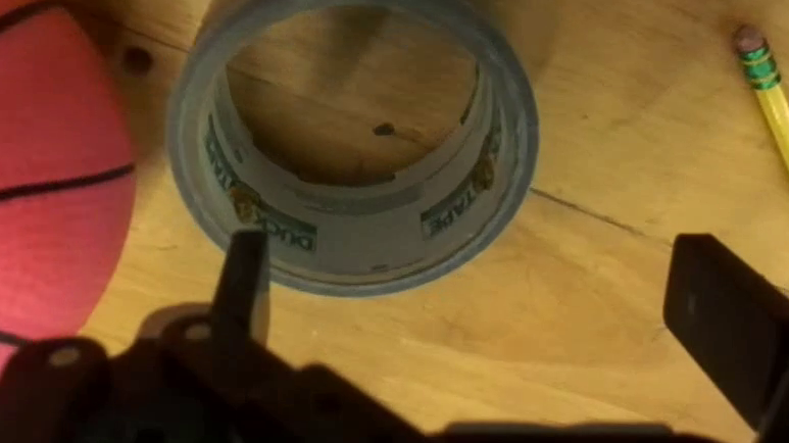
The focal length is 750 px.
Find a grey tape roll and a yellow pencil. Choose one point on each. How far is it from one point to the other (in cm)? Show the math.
Grey tape roll: at (370, 241), depth: about 21.4 cm
Yellow pencil: at (750, 42), depth: about 20.9 cm
Offset in the image plane: about 12.0 cm
Depth offset = 21.4 - 20.9 = 0.5 cm
Straight-line distance = sqrt(offset in the image plane^2 + depth offset^2) = sqrt(12.0^2 + 0.5^2) = 12.0 cm
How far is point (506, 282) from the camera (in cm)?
26.4
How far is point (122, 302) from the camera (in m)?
0.27
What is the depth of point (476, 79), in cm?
22.3
